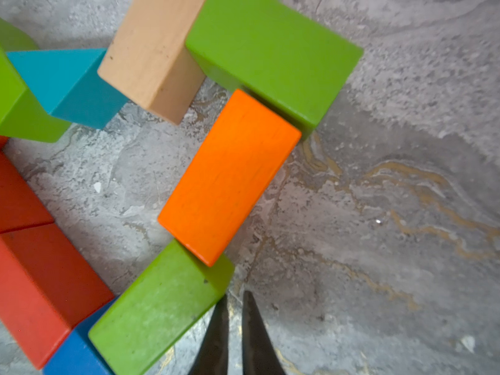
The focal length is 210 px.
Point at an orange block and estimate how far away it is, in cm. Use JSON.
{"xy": [229, 176], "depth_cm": 8.2}
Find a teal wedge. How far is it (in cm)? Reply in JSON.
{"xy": [69, 84], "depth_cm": 9.5}
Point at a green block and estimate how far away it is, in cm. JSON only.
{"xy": [274, 61], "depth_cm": 7.7}
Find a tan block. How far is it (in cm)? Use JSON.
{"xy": [150, 54], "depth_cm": 8.7}
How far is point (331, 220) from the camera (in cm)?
10.2
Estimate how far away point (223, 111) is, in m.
0.082
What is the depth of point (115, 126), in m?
0.123
